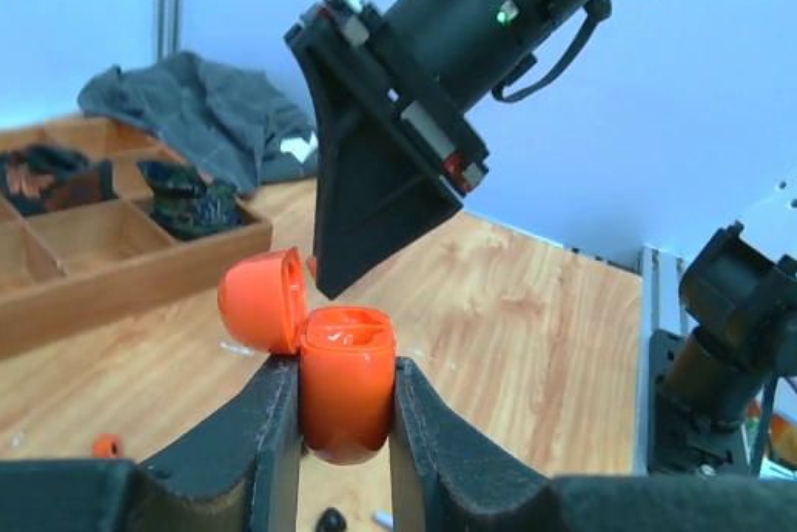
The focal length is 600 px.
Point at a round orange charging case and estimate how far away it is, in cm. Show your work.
Location: (343, 343)
Edge pixels: (260, 256), (386, 437)
Size in the image = √((386 - 260)² + (437 - 256)²) = 221 px
Real size ≈ 4.6 cm
Distance = focal length · real size / size in the image = 600 · 4.6 / 221 = 12.5 cm
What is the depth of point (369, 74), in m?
0.233
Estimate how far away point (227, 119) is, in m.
0.709
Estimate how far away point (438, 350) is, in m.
0.500
